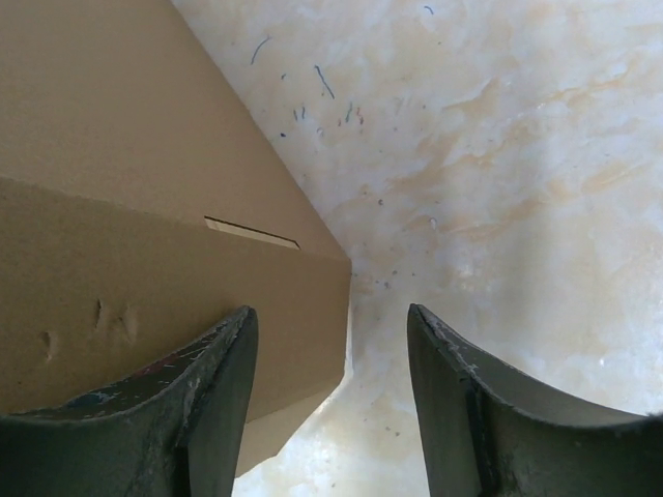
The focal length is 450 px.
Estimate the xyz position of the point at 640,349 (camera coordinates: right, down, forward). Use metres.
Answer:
(0.126, 0.041, 0.176)

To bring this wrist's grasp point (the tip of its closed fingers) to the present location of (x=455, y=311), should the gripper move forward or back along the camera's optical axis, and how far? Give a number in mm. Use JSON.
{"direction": "forward", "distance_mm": 65}

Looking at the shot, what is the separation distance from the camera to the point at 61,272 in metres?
0.10

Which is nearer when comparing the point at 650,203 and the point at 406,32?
the point at 650,203

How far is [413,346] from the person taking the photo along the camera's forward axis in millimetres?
138

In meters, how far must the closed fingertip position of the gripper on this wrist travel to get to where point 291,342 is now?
0.04

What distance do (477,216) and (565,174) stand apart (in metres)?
0.04

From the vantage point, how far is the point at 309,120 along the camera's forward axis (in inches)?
10.15

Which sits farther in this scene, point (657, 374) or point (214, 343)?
point (657, 374)

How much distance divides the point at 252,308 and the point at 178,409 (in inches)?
3.00

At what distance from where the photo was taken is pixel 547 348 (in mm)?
193

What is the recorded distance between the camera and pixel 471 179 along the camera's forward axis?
0.21 meters

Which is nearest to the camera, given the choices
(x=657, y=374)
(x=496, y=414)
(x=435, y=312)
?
(x=496, y=414)

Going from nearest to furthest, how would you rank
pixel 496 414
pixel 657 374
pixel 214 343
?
pixel 496 414
pixel 214 343
pixel 657 374

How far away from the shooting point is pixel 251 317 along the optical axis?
13.4 centimetres

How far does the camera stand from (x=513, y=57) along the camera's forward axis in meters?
0.20

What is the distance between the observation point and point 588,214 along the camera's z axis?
0.614 feet

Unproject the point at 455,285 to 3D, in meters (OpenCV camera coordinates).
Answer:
(0.060, 0.018, 0.214)

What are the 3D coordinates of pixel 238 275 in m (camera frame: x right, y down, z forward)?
(-0.030, 0.009, 0.146)

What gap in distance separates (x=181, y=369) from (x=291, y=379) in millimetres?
96

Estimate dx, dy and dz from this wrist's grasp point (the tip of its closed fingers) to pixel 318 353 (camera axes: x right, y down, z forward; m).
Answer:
(-0.006, 0.026, 0.053)

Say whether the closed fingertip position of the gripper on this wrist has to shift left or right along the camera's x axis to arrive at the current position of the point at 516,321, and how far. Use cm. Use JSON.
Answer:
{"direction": "right", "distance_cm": 8.4}

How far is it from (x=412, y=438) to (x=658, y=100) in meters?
0.19

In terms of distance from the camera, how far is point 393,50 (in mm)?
234

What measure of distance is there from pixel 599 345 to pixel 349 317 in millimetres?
118

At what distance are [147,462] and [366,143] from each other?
0.20 m
